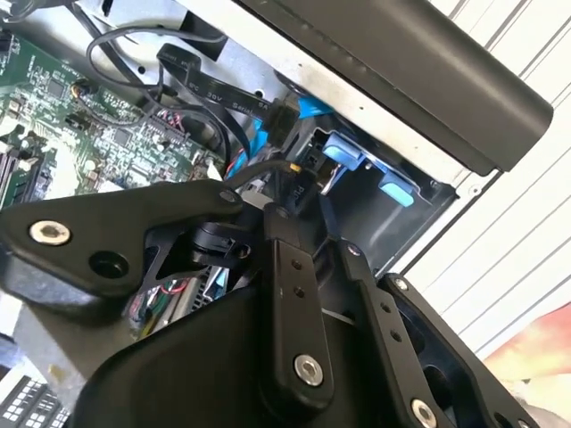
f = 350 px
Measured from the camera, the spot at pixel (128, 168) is 306 millimetres away.
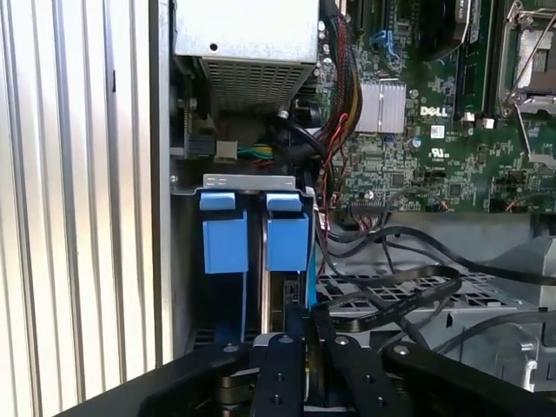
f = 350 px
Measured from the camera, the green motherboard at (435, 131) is 313 millimetres away.
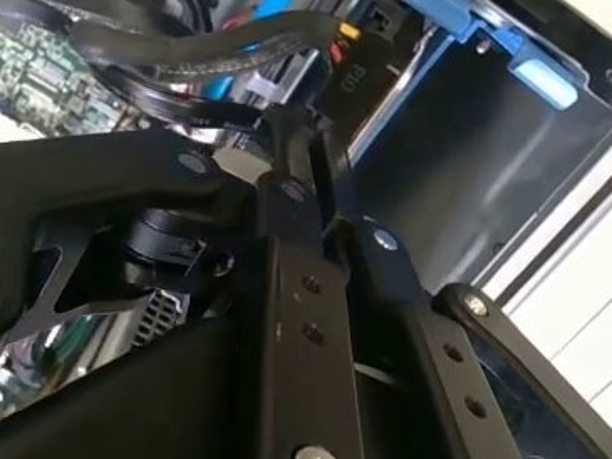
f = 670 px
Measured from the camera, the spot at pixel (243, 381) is 81 millimetres away.
